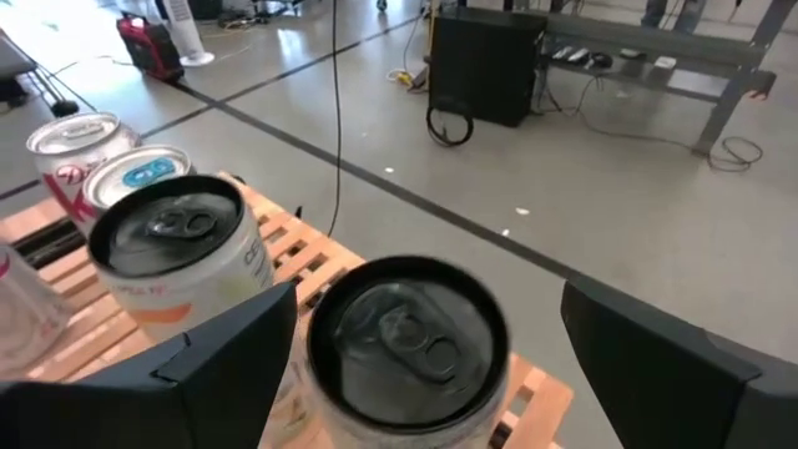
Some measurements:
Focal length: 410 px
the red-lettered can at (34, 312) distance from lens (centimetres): 27.0
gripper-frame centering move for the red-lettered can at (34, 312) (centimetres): left 25.5, down 9.3
